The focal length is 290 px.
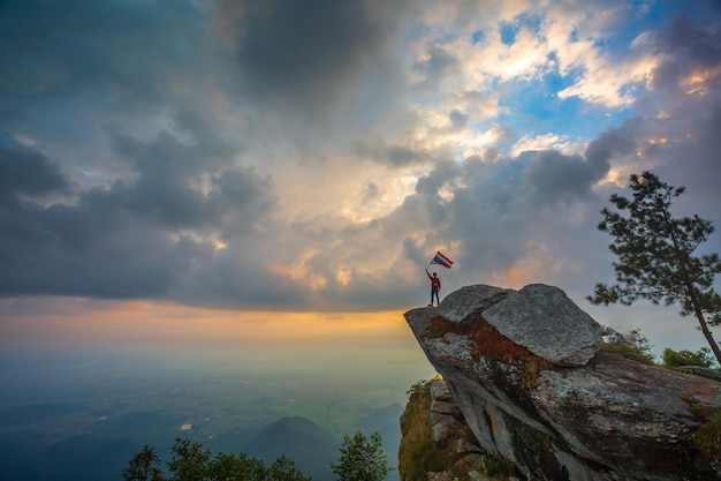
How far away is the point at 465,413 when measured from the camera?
2202cm

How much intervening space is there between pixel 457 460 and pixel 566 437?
901 cm

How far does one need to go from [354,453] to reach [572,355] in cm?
1967

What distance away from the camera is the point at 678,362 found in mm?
24750

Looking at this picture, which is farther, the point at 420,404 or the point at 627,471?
the point at 420,404

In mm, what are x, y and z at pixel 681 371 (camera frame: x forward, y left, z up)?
(16812, -18373, -7521)

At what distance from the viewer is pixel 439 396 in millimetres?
26297

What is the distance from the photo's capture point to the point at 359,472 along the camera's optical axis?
954 inches

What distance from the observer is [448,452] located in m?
21.3

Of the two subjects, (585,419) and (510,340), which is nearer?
(585,419)

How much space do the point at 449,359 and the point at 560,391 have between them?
5897 mm

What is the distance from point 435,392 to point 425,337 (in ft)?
31.6

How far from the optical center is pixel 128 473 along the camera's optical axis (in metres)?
25.3

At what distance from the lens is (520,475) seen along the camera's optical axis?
1734 cm

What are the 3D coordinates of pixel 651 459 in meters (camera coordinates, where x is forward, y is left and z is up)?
(11.95, -11.84, -8.91)

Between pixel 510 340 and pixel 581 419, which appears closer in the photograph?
pixel 581 419

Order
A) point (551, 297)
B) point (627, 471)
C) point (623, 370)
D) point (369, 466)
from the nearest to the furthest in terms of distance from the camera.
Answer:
point (627, 471) → point (623, 370) → point (551, 297) → point (369, 466)

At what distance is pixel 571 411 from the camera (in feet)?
43.4

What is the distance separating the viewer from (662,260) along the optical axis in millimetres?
21094

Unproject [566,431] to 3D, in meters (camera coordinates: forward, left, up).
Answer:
(13.72, -9.61, -8.94)

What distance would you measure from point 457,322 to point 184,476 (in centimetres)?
2552

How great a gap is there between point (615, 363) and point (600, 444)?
471 cm

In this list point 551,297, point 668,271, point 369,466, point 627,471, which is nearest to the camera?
point 627,471
